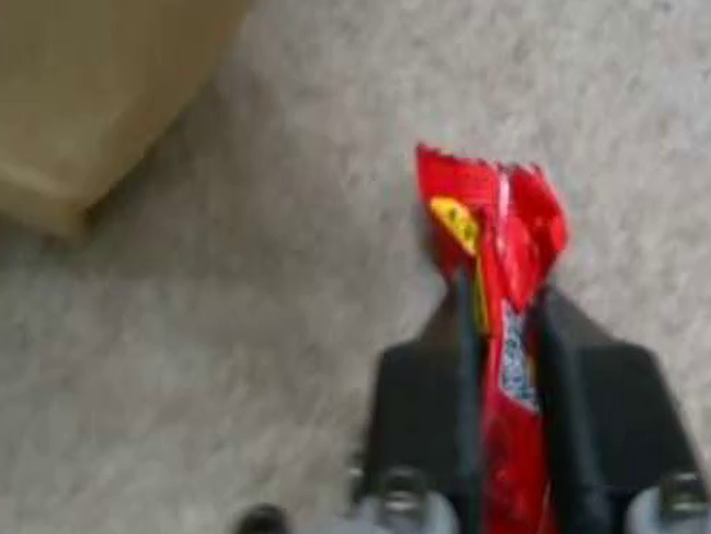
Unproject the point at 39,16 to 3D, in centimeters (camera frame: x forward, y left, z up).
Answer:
(10.7, 4.3, 2.6)

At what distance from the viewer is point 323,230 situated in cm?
14.5

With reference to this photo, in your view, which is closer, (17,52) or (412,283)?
(17,52)

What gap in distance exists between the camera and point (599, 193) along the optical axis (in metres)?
0.160

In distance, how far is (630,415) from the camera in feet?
0.306

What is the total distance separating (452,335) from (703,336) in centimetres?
7.0

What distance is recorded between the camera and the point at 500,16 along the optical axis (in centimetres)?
18.1

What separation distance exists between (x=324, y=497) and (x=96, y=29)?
0.064m

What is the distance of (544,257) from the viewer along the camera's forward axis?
0.133m

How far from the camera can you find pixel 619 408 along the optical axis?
0.310ft

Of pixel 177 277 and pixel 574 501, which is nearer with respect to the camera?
pixel 574 501

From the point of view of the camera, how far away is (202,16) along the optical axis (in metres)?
0.108

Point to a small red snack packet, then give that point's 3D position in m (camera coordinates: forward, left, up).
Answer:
(495, 310), at (0.128, -0.026, -0.006)

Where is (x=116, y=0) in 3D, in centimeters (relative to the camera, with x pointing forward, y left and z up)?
(10.5, 3.2, 2.7)

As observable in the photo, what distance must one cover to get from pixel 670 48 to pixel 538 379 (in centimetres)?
10.6

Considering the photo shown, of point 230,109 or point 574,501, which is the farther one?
point 230,109

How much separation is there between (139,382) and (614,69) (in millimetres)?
129

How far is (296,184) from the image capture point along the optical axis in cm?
14.9
